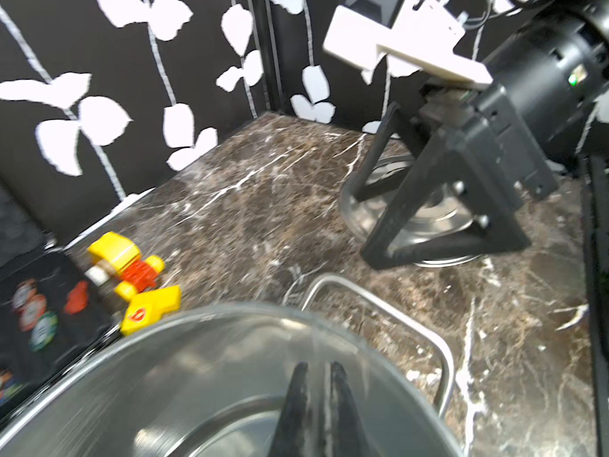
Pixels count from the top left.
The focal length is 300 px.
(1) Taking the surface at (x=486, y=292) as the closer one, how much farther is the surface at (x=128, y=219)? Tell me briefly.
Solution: My estimate is 18.2 centimetres.
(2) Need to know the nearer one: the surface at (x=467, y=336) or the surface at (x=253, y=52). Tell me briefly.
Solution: That would be the surface at (x=467, y=336).
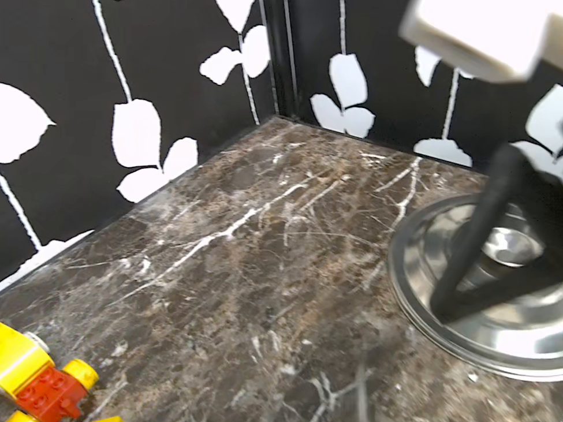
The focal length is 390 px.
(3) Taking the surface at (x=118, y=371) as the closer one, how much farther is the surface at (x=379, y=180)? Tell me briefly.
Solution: My estimate is 17.6 centimetres.
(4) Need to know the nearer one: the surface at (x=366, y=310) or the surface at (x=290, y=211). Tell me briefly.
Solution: That would be the surface at (x=366, y=310).
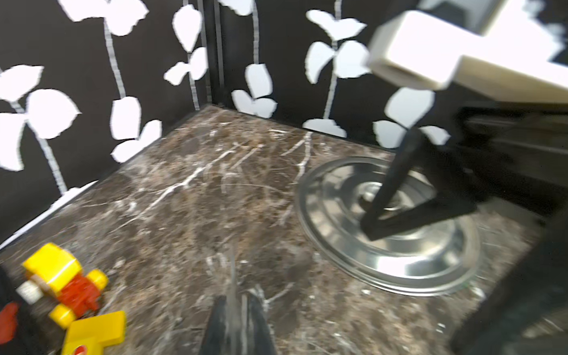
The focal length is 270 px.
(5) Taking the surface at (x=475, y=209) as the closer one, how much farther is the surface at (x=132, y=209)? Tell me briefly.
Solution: My estimate is 24.0 centimetres.
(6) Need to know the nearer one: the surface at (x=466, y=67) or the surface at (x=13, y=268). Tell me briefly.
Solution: That would be the surface at (x=466, y=67).
